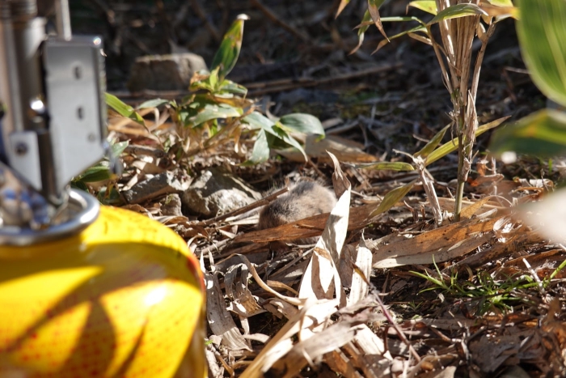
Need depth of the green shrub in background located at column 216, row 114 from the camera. 0.795m.
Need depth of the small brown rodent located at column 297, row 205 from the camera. 0.795m.
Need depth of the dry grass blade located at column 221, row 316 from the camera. 0.655m.
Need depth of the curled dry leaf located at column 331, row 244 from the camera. 0.674m.
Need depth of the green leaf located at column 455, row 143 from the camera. 0.691m.
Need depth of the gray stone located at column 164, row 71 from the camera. 1.158m.
